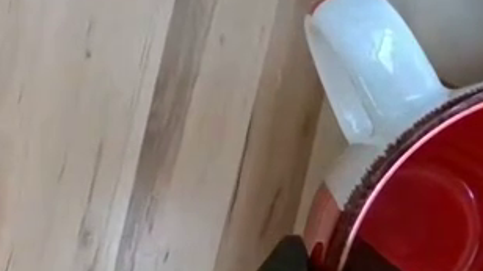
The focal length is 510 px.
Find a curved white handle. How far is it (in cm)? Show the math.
Location: (372, 63)
Endpoints: (324, 91), (413, 34)
Apparent size = sqrt((413 - 324)^2 + (91 - 34)^2) = 106 px
Real size: about 2.1 cm
Distance = focal length * real size / apparent size = 510 * 2.1 / 106 = 10.1 cm
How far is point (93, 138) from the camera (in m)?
0.22
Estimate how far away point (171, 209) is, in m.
0.23
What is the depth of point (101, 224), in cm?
22.9
